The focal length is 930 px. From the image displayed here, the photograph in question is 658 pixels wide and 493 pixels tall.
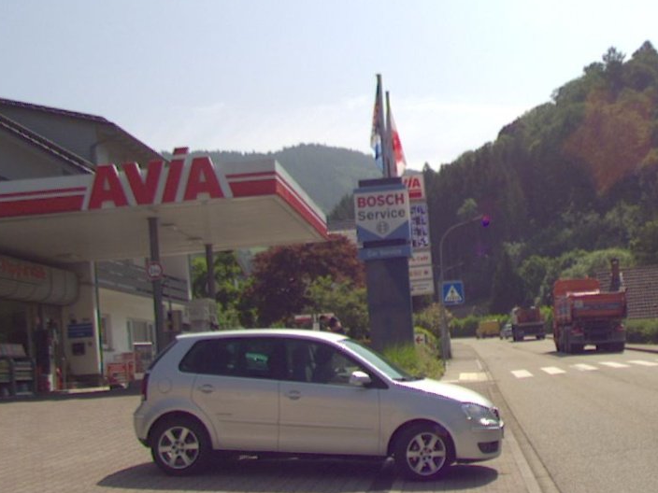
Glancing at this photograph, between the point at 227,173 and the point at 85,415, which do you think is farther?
the point at 227,173

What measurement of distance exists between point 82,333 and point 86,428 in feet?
55.6

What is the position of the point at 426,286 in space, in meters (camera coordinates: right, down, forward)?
(3.26, 1.27, 30.66)

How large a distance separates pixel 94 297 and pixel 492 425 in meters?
23.1

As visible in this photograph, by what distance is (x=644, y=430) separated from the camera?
1202 centimetres

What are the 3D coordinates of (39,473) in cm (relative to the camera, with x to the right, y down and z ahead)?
(-288, 225, 973)

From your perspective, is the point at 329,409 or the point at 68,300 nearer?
the point at 329,409

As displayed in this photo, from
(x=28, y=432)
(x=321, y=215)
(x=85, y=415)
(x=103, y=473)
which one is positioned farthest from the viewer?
(x=321, y=215)

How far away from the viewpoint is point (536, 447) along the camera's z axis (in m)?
11.8

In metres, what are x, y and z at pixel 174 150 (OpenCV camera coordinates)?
(-3.41, -2.07, 21.97)

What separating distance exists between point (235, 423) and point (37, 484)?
76.0 inches

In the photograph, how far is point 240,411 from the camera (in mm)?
9381

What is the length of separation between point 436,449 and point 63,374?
902 inches

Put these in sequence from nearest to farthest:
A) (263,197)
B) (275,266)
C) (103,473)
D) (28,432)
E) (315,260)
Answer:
(103,473) < (28,432) < (263,197) < (315,260) < (275,266)

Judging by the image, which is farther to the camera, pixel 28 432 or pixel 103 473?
pixel 28 432

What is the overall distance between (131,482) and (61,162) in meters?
21.1

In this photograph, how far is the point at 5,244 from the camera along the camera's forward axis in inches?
993

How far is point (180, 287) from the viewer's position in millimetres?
40052

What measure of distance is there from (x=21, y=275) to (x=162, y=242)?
12.4 feet

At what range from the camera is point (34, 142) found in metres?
30.1

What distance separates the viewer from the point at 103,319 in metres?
34.7

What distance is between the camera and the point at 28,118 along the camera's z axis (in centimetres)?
3308

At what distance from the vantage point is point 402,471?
9040 mm
